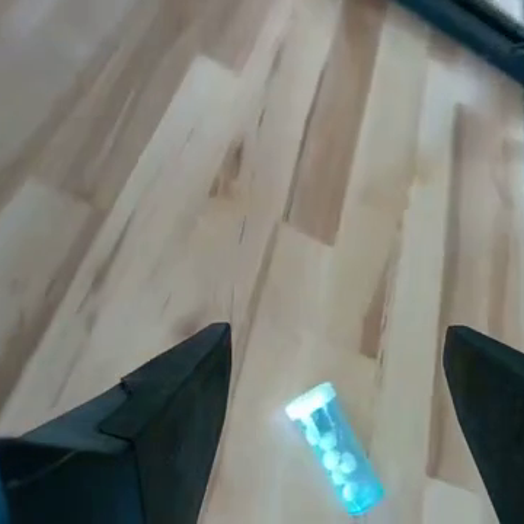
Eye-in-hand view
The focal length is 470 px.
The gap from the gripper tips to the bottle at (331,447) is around 6.1 inches.
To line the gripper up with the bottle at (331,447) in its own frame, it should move 0.1 inches to the right and 4.6 inches down.
